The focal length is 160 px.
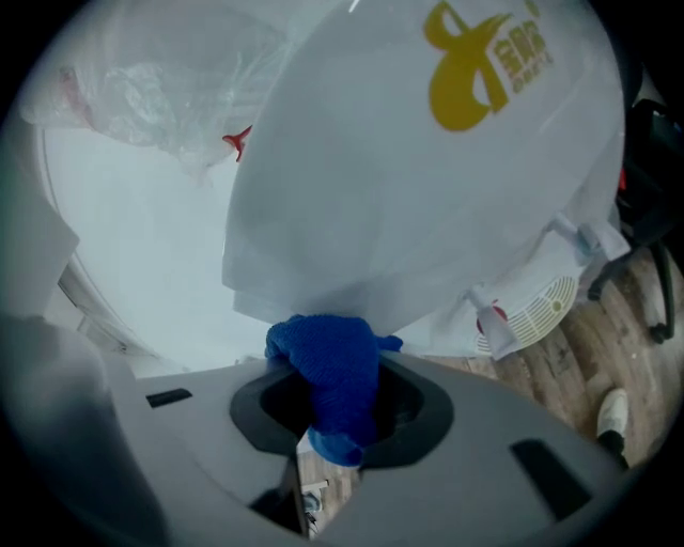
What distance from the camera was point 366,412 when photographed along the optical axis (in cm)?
6.1

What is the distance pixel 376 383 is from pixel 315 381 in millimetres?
31

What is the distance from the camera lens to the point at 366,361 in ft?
0.241

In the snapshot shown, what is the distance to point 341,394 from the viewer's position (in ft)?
0.207

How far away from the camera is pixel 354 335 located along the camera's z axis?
0.080 meters

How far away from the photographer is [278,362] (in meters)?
0.076

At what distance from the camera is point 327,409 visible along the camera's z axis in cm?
6.1

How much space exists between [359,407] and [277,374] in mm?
42

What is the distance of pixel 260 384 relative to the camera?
5.7cm

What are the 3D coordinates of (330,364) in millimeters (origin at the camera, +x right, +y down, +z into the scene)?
(-5, 44, 68)

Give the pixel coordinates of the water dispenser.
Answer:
[426, 191]

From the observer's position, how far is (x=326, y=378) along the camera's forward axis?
6.6cm

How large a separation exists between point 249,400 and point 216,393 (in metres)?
0.015

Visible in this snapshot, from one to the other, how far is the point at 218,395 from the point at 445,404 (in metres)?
0.087

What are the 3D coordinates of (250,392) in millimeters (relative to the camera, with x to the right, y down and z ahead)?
(-37, 50, 51)

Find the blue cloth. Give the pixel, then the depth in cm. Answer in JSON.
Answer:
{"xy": [330, 369], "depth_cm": 6.8}
